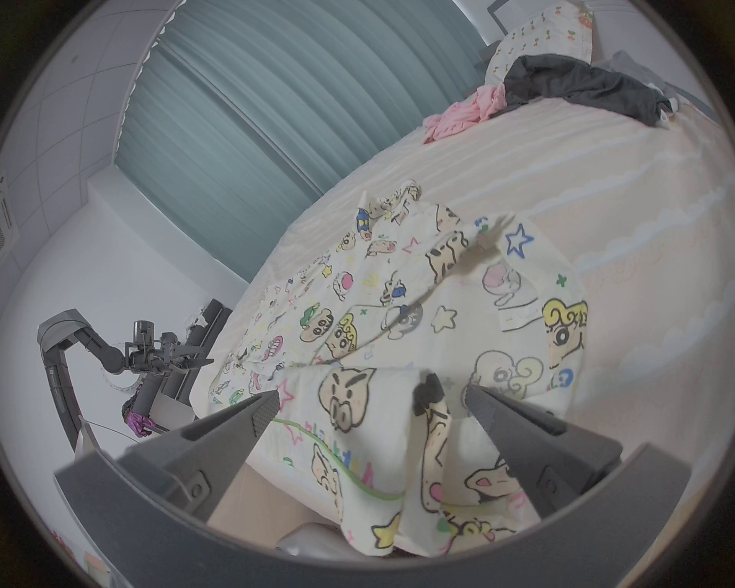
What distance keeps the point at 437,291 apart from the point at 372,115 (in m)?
1.522

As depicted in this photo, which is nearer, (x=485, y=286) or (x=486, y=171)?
(x=485, y=286)

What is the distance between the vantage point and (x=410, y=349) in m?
0.147

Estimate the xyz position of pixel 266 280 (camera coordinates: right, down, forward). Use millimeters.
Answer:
(-400, -52, 731)

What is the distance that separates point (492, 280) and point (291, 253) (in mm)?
701

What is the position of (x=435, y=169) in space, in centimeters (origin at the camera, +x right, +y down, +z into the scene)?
(13.7, -24.8, 34.4)

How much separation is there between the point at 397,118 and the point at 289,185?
0.981 meters

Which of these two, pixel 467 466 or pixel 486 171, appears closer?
pixel 467 466

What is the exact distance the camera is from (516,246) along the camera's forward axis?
11.6 centimetres

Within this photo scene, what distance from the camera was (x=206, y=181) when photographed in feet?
4.532

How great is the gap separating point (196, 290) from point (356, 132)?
2294 millimetres

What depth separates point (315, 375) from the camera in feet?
0.428

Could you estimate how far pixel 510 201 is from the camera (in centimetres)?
16.8

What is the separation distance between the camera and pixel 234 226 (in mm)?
1758

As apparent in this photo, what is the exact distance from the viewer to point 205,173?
52.13 inches

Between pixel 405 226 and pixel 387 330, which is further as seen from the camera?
pixel 405 226

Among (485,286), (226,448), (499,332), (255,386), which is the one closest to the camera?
(226,448)

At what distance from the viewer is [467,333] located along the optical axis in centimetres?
12.0

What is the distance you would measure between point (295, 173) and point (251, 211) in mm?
604

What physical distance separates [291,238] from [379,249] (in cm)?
82.8

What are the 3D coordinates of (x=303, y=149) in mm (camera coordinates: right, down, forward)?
(-486, -1094, 1261)

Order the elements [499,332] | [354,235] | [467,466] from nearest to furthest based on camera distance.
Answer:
[467,466]
[499,332]
[354,235]

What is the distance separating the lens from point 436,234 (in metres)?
0.194
